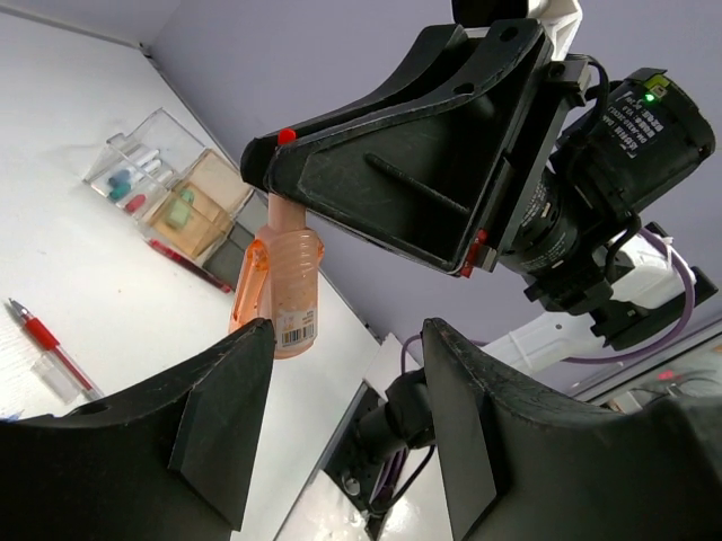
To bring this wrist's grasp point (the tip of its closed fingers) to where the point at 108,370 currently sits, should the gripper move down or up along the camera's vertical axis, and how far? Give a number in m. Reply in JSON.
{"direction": "down", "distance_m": 0.067}

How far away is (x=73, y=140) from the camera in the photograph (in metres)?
0.526

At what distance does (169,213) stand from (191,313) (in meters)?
0.126

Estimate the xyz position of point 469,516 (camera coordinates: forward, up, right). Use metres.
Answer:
(0.085, -0.047, 0.020)

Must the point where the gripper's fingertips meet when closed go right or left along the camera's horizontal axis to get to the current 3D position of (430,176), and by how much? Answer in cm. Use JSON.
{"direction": "right", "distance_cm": 3.0}

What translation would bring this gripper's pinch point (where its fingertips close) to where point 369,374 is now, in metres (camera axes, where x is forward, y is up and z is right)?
(0.567, -0.143, 0.014)

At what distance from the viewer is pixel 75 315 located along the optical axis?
396 mm

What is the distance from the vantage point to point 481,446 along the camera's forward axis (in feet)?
0.247

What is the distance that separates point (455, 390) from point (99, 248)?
1.556 feet

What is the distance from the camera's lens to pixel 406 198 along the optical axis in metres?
0.159

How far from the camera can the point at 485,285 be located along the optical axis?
31.42 inches

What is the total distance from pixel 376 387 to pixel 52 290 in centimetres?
46.6

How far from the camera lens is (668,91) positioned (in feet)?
0.675

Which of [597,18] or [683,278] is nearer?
[683,278]

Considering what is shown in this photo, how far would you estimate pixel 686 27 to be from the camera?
0.607 meters

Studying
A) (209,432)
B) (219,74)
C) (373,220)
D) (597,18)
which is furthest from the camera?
(219,74)

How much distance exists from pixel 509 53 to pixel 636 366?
759 mm

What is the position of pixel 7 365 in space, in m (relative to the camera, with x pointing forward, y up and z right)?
(0.331, -0.067, -0.270)

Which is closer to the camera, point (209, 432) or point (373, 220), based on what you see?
point (209, 432)

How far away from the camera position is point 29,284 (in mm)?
380

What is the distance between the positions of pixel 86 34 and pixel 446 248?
0.806 metres

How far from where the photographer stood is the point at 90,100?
1.954 ft

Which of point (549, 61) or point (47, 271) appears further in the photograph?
point (47, 271)

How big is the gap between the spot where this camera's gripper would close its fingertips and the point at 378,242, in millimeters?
32

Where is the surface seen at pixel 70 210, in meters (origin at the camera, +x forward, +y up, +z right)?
(0.462, 0.070, -0.310)

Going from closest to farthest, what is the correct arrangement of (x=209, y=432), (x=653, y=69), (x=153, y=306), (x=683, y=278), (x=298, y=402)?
1. (x=209, y=432)
2. (x=653, y=69)
3. (x=683, y=278)
4. (x=153, y=306)
5. (x=298, y=402)
